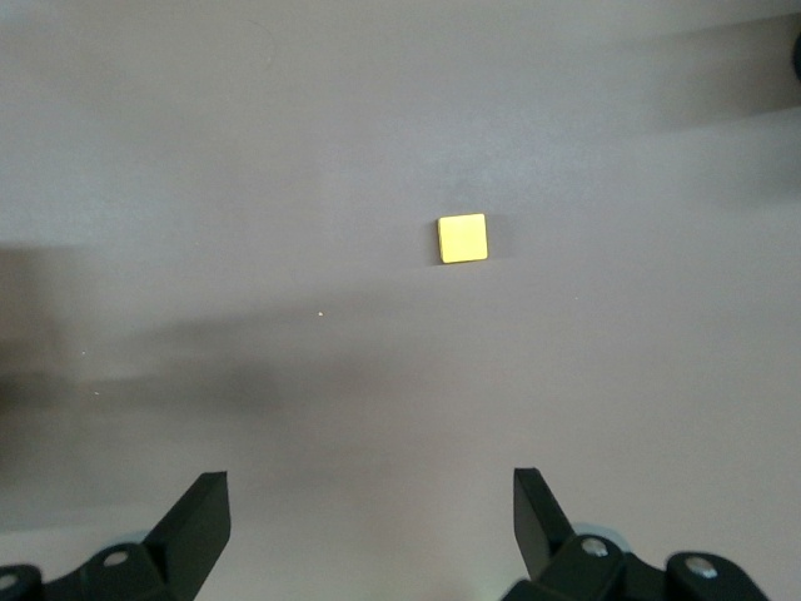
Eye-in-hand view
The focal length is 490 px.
Input: Looking at the yellow block near x=463, y=232, how wide is it?
Output: Maybe 2.0 in.
Input: How far away does the yellow block near x=463, y=232 sit from the point where this was shot?
Output: Maybe 20.8 in.
